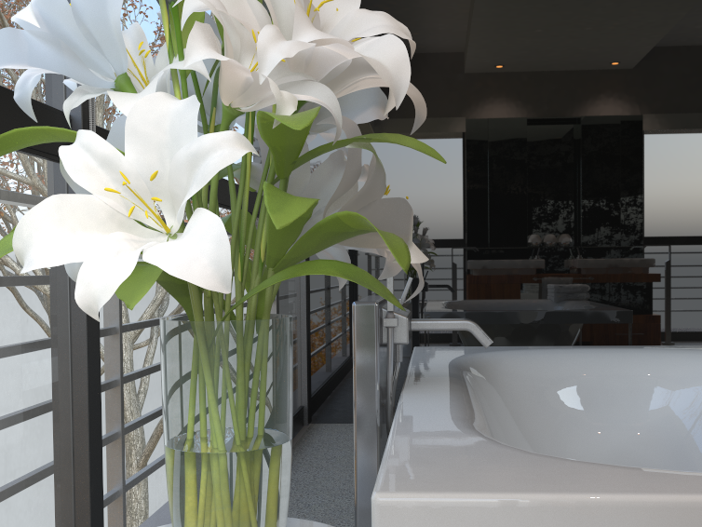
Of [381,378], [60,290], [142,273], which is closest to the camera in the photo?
[142,273]

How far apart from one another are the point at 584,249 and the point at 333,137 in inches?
128

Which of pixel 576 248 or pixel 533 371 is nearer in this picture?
pixel 533 371

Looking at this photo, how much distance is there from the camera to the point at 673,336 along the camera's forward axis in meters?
4.02

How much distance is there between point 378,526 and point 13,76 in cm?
951

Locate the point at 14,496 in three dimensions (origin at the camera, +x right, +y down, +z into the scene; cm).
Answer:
(-79, 55, 196)

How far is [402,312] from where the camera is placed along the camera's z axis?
202 cm

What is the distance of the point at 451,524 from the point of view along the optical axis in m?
1.03

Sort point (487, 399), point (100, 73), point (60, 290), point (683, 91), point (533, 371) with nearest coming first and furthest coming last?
1. point (100, 73)
2. point (487, 399)
3. point (533, 371)
4. point (60, 290)
5. point (683, 91)

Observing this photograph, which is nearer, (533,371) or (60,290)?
(533,371)

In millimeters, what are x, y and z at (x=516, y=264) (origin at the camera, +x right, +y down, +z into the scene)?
(826, 7, 4098)

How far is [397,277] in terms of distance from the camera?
4161mm

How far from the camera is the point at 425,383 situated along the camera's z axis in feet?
6.67

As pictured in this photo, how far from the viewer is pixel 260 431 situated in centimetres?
84

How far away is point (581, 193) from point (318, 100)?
3513 millimetres

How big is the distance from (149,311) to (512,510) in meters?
9.48

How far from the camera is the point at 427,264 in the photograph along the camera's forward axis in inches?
163

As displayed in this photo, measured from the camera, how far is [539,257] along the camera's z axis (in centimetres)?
409

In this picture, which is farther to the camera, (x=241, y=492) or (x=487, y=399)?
(x=487, y=399)

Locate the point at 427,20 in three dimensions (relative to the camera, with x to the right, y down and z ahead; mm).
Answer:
(384, -1208, 4151)

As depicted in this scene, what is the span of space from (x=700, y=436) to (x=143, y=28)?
89.0 inches

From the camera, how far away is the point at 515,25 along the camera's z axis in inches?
162

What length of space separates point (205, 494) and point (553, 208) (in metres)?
3.49
